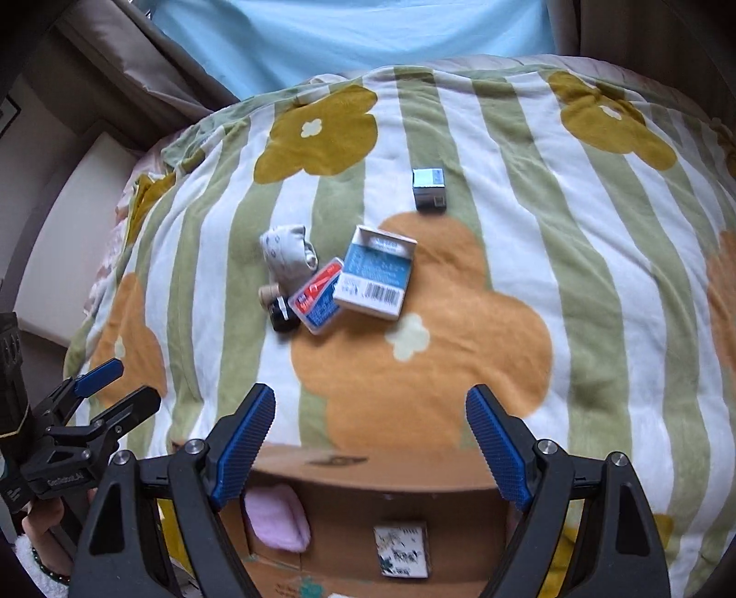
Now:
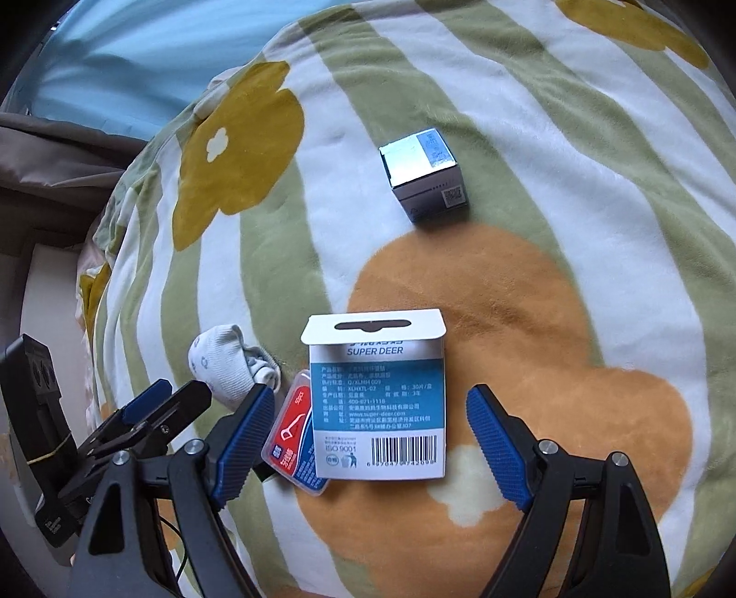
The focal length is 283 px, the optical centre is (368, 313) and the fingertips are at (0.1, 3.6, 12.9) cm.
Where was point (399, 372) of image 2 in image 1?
[391, 258]
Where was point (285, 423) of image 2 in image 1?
[316, 280]
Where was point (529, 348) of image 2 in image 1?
[454, 275]
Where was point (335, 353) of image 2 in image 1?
[364, 241]
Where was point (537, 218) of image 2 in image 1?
[475, 220]
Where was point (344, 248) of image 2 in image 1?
[378, 209]
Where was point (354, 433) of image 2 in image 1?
[361, 278]
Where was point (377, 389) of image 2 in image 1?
[378, 262]
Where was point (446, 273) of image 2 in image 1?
[424, 232]
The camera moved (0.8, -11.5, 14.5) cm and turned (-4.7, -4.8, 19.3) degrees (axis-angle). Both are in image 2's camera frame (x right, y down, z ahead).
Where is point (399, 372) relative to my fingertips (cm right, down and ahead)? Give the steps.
Same point in image 1: (391, 258)
Lens distortion: small
Corrected for the turn = (391, 258) rotated by (4.7, 4.8, -19.3) degrees = (391, 225)
Shift in y = 225 - 372 = -147 px
Pixels from centre = 225 - 313 = -88 px
Depth = (focal length * move down - pixels from centre * move ahead) / shift = (283 * (-11.5) - (-88) * 14.5) / (-147) = (-3254.5 - (-1276)) / (-147) = -1978.5 / (-147) = 13.5 cm
Right of the camera = (x - centre x) * depth / focal length = (399 - 368) * 13.5 / 283 = 1.5 cm
Down from the camera = (y - centre y) * depth / focal length = (372 - 313) * 13.5 / 283 = 2.8 cm
Offset = (right, down, depth) - fingertips = (1.5, 2.8, 13.5) - (0.1, 3.6, 12.9) = (1.4, -0.8, 0.6) cm
Between the fingers? maybe
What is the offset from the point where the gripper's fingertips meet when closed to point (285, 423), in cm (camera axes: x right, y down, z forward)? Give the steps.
Same point in image 1: (316, 280)
Lens distortion: small
Corrected for the turn = (316, 280) rotated by (4.7, 4.8, -19.3) degrees = (328, 272)
Shift in y = 272 - 423 = -151 px
Pixels from centre = 272 - 313 = -41 px
Depth = (focal length * move down - pixels from centre * move ahead) / shift = (283 * (-11.5) - (-41) * 14.5) / (-151) = (-3254.5 - (-594.5)) / (-151) = -2660 / (-151) = 17.6 cm
Right of the camera: about -5.6 cm
Down from the camera: about 7.4 cm
Offset = (right, down, depth) - fingertips = (-5.6, 7.4, 17.6) - (0.1, 3.6, 12.9) = (-5.7, 3.8, 4.7) cm
Between the fingers? no
